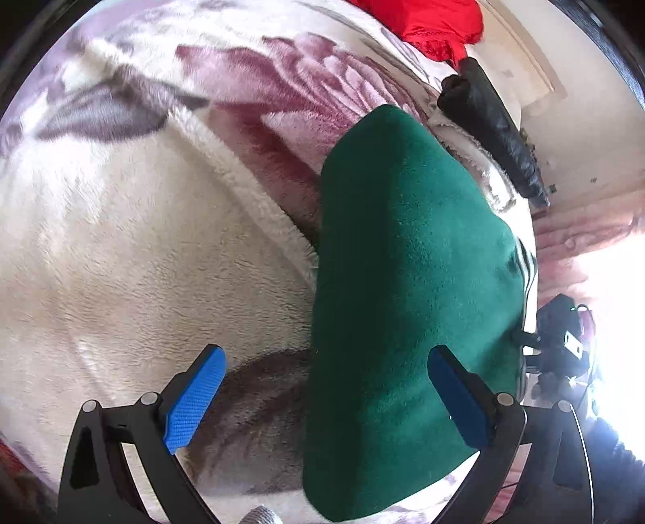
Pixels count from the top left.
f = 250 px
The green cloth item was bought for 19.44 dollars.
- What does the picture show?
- A robot gripper with blue pads reaches toward a folded green cloth item lying on a plush floral blanket.
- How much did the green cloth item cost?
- The green cloth item cost 19.44 dollars.
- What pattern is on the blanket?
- Large purple-pink flowers
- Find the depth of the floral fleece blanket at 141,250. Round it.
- ~5 inches.
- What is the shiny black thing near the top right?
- It is a rolled or folded bundle of shiny black material.
